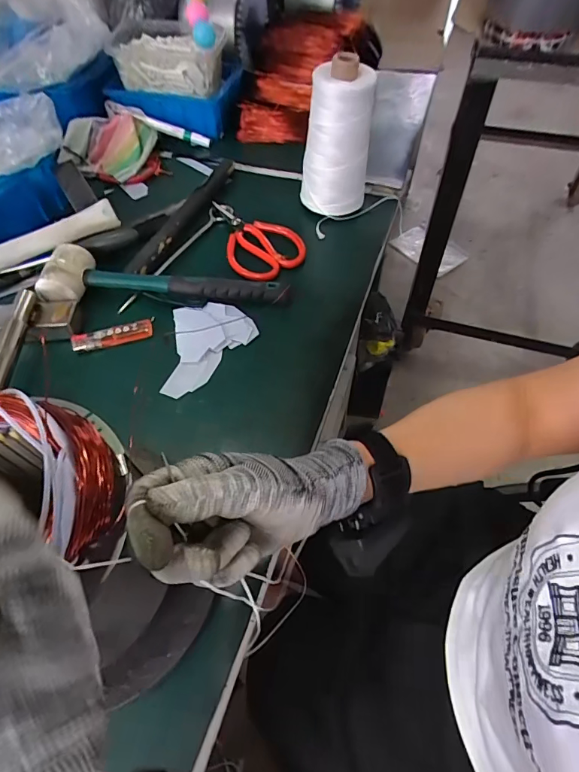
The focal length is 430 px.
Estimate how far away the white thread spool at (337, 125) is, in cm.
54.4
